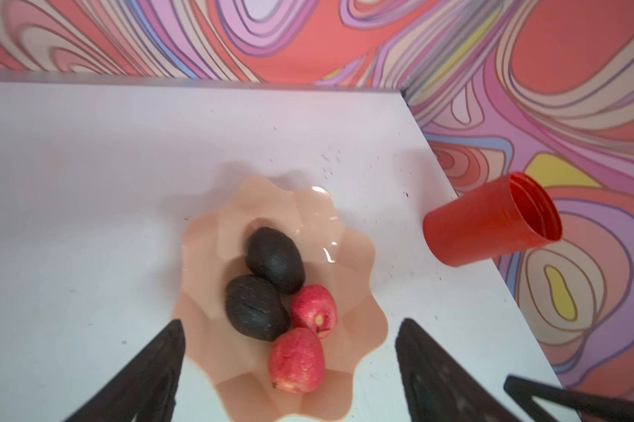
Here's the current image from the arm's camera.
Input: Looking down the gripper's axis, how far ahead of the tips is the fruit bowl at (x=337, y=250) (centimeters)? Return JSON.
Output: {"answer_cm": 22.5}
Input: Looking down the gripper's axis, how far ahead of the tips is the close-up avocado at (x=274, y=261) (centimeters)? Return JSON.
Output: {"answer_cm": 16.8}
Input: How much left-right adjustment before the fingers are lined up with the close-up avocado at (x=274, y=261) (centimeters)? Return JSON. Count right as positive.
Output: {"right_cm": -1.3}
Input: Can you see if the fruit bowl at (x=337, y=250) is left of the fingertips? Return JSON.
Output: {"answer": false}
